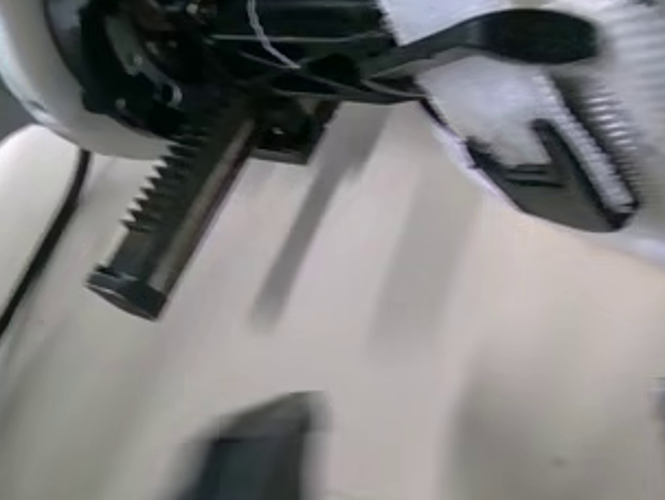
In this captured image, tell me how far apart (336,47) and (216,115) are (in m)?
0.043

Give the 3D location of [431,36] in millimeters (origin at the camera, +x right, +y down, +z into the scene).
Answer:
(13, -26, 110)

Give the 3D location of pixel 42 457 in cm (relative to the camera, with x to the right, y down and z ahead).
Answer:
(-9.1, 6.6, 27.6)

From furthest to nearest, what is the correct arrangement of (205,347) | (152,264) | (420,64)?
(205,347) → (152,264) → (420,64)

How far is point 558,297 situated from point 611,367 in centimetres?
2.0

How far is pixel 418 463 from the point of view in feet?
0.512

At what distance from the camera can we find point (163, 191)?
173 millimetres

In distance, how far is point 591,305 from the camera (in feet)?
0.460

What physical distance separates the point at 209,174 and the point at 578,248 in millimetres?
73

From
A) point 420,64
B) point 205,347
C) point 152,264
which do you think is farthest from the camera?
point 205,347

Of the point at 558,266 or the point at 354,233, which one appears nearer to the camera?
the point at 558,266

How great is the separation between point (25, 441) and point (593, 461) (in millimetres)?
217

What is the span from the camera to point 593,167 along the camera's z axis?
0.110m

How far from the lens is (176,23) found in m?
0.163

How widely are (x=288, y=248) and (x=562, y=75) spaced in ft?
0.435

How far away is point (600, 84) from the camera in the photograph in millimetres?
97

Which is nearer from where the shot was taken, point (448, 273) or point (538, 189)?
point (538, 189)

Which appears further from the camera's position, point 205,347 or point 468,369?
point 205,347

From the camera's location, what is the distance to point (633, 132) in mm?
100

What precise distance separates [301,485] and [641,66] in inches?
2.26

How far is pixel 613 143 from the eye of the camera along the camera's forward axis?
0.344 feet

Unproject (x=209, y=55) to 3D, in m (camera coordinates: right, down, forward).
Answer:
(-0.022, -0.036, 0.168)

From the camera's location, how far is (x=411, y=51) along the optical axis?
0.378 ft
